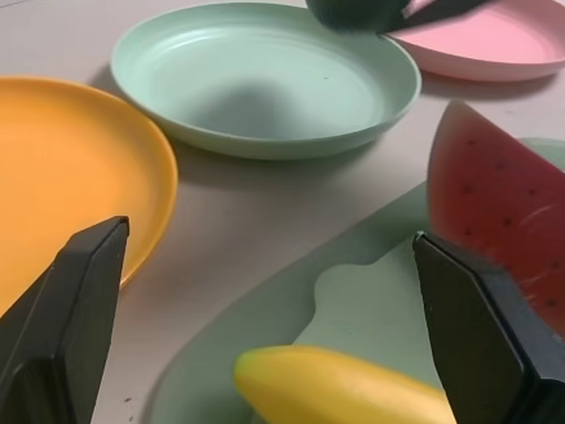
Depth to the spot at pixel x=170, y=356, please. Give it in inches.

I'd estimate 7.8 inches.

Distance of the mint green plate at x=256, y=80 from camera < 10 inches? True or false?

false

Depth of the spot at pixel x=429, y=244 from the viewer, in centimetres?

It's about 12.2 centimetres away.

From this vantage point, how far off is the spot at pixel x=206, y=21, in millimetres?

I'd say 381 millimetres.

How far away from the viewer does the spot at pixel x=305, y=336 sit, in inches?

Roughly 8.3 inches.

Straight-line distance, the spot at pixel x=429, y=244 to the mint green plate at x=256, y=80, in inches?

About 10.0 inches.

